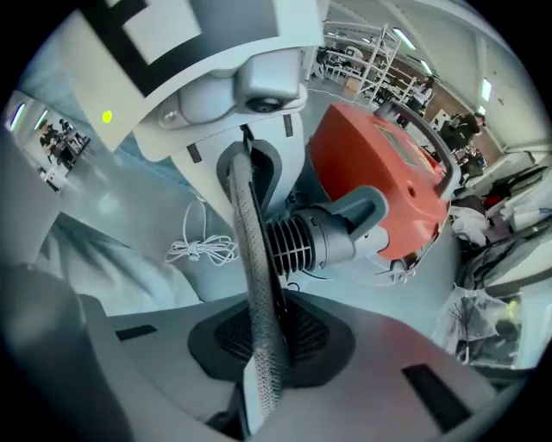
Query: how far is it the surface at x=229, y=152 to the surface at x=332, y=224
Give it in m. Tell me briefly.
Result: 0.112 metres or so.
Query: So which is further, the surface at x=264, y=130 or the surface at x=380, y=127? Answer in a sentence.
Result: That's the surface at x=380, y=127.
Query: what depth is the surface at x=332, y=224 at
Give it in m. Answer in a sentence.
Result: That's 0.116 metres.
